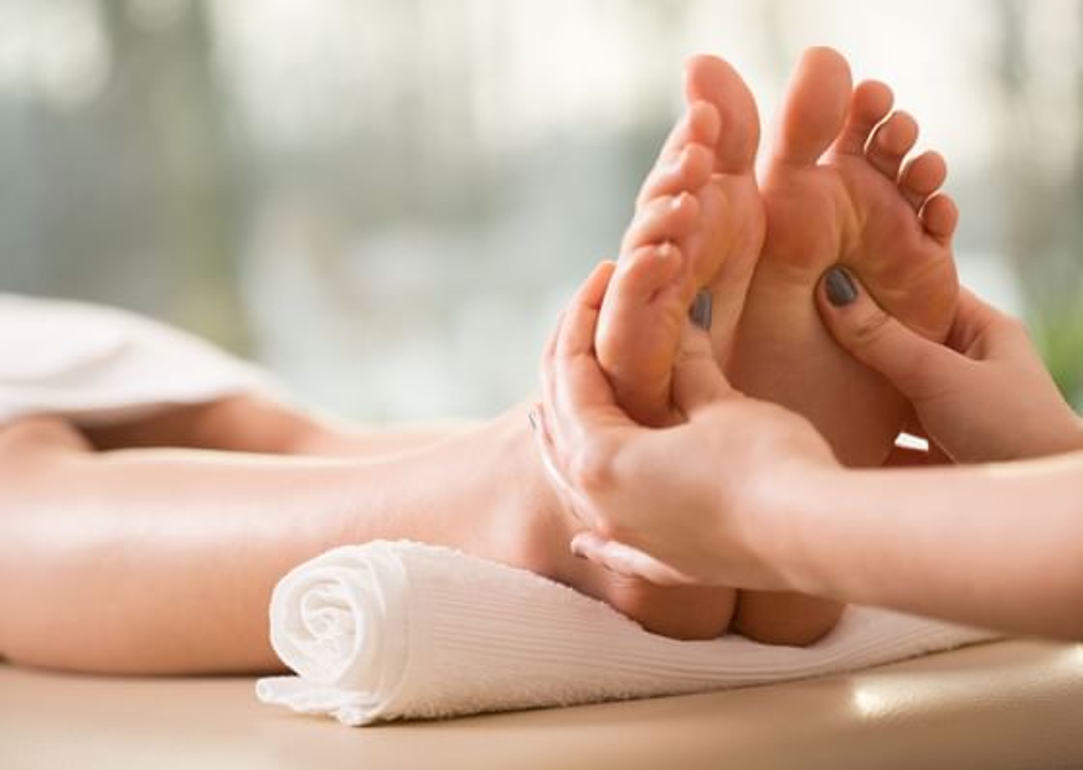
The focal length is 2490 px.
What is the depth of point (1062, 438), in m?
1.072
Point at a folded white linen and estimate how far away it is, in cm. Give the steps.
Pixel: (517, 641)
Endpoints: (273, 629), (993, 635)
Span in pixels = sqrt((993 - 273)**2 + (635 - 629)**2) = 720 px
Real span ~ 31.0 cm
Depth = focal length * real span / span in pixels = 2490 * 31.0 / 720 = 107.2 cm
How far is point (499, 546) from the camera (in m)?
1.117
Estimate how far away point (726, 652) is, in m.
1.109
